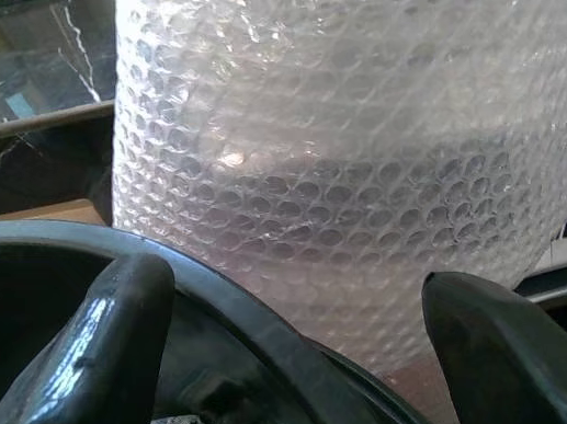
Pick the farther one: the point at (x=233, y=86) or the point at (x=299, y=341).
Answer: the point at (x=233, y=86)
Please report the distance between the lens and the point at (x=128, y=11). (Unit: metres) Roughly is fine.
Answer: about 0.14 m
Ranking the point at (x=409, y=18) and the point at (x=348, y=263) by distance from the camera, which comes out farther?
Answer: the point at (x=348, y=263)
